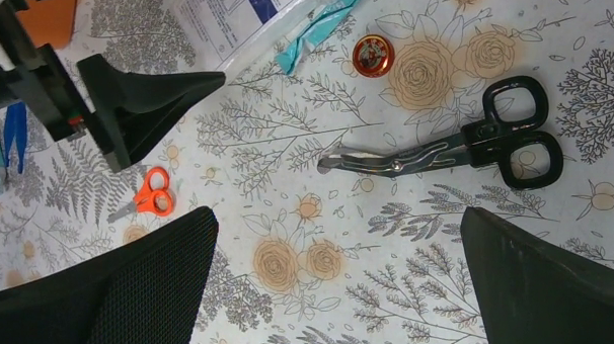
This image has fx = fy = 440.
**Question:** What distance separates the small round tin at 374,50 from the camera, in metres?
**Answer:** 0.267 m

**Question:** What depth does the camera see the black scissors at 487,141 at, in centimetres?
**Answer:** 24.6 cm

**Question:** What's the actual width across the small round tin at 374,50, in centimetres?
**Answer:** 2.6 cm

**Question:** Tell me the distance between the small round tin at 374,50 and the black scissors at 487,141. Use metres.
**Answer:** 0.087 m

